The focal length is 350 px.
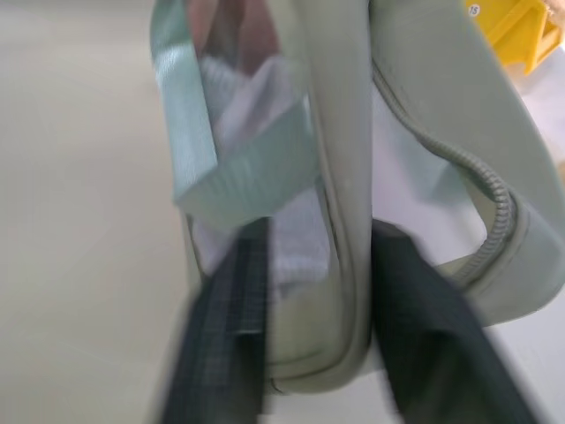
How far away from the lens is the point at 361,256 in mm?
76

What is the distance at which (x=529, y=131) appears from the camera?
0.103 m

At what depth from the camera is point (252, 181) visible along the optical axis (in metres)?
0.130

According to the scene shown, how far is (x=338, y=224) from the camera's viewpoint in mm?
77

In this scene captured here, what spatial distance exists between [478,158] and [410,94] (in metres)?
0.032

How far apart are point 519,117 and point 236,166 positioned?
95mm

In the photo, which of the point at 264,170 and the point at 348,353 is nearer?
the point at 348,353

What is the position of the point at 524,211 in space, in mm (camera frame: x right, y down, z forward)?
(61, 0, 85)

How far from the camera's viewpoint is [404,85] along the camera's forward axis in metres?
0.115

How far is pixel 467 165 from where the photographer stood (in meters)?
0.094

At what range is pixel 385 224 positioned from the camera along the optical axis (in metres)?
0.082

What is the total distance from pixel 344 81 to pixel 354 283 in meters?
0.048

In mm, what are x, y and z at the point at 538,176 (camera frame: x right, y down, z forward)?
(73, -10, 96)

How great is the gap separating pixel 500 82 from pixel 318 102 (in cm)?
6.7

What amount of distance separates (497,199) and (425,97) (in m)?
0.043

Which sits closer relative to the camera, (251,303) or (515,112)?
(251,303)

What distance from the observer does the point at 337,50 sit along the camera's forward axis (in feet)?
0.283

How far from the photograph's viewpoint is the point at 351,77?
8.5 centimetres

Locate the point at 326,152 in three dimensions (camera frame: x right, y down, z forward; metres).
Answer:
(0.011, -0.014, 0.081)

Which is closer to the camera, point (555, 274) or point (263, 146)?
point (555, 274)
